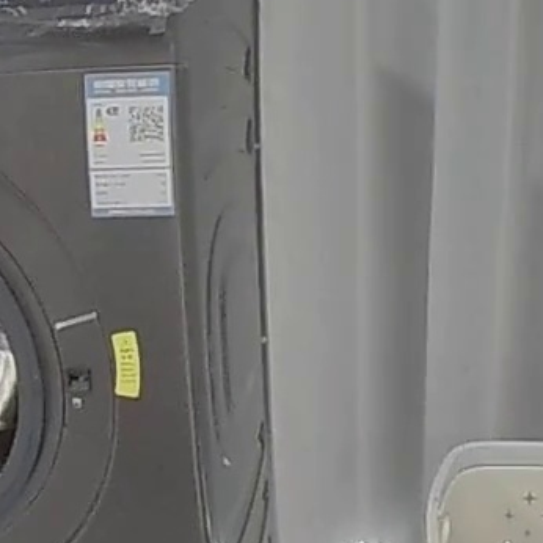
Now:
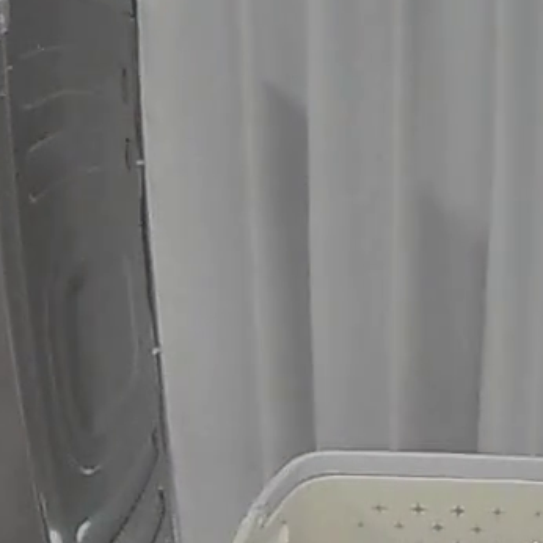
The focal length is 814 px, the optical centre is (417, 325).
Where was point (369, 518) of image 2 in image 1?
[519, 508]
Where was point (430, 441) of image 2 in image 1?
[531, 433]
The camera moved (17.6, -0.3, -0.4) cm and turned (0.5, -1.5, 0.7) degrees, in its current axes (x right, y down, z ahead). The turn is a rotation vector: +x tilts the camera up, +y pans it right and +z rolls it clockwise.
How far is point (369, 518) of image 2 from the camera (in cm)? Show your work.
Match in image 1: (519, 508)
Lens distortion: small
Without the rotation = (519, 508) rotated by (-0.5, 1.5, -0.7) degrees = (543, 515)
Disparity in x = 543 − 369 = 174 px
Pixels from centre = 543 − 417 = 126 px
Depth = (focal length × move right − pixels from centre × move ahead) ÷ disparity = (814 × 17.6 − 126 × (-0.4)) ÷ 174 = (14326.4 − (-50.4)) ÷ 174 = 14376.8 ÷ 174 = 82.6 cm
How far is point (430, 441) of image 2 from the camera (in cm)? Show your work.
Match in image 1: (531, 433)
Lens distortion: small
Without the rotation = (531, 433) rotated by (-0.5, 1.5, -0.7) degrees = (554, 439)
Disparity in x = 554 − 430 = 124 px
Pixels from centre = 554 − 417 = 137 px
Depth = (focal length × move right − pixels from centre × move ahead) ÷ disparity = (814 × 17.6 − 137 × (-0.4)) ÷ 124 = (14326.4 − (-54.8)) ÷ 124 = 14381.2 ÷ 124 = 116.0 cm
